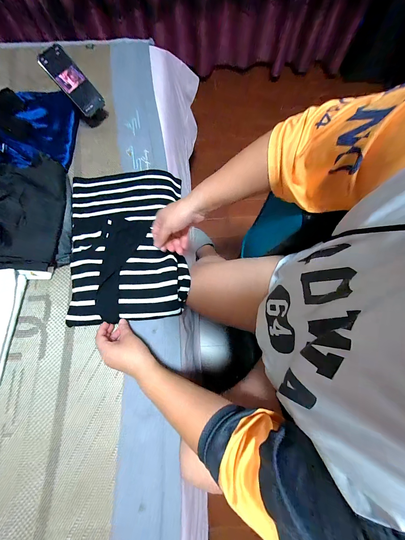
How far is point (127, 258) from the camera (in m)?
0.499
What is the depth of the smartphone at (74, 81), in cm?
57.3
